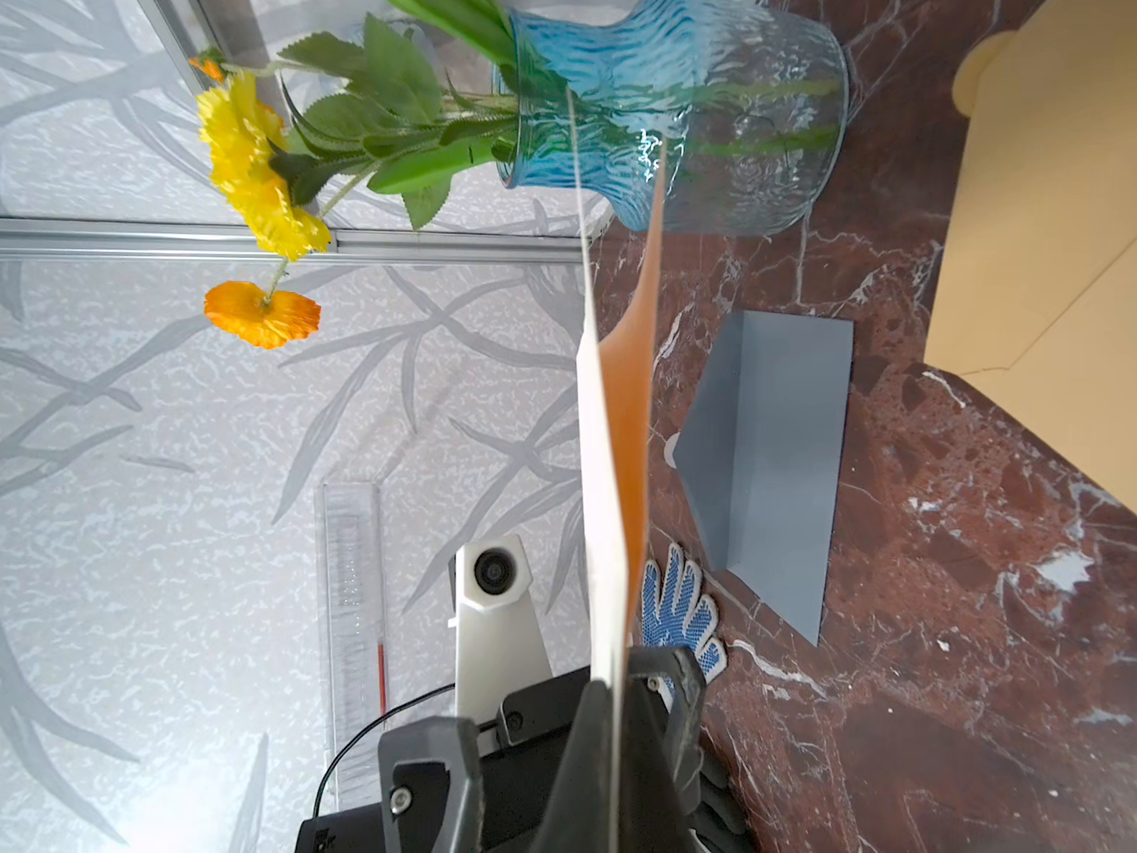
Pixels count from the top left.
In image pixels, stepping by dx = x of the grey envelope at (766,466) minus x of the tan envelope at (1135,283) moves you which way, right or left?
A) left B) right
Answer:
A
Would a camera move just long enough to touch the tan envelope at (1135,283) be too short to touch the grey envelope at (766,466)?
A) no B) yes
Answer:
B
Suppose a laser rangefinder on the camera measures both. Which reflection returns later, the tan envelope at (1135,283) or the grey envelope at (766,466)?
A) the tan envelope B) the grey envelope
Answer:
B
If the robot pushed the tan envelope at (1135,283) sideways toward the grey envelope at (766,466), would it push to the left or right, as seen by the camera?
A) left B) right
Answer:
A
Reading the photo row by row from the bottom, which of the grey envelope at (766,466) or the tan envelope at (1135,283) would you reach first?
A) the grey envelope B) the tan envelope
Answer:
A
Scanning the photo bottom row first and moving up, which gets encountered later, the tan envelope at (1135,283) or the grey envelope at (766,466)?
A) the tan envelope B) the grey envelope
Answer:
A
